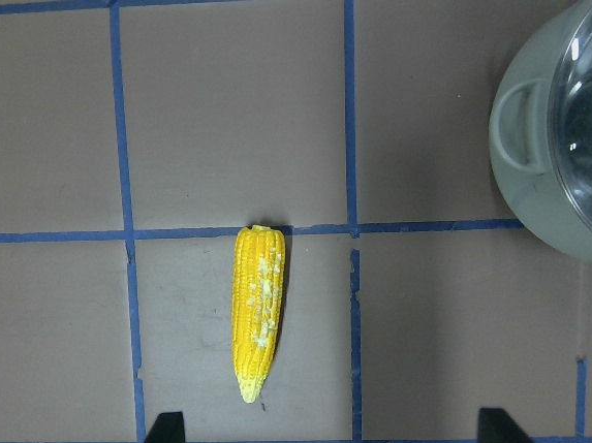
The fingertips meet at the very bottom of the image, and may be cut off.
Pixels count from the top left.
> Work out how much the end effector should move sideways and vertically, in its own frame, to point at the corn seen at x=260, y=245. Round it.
Go 2 in left and 1 in up.
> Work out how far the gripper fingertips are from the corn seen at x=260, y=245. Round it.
Around 12 in to the corn seen at x=260, y=245.
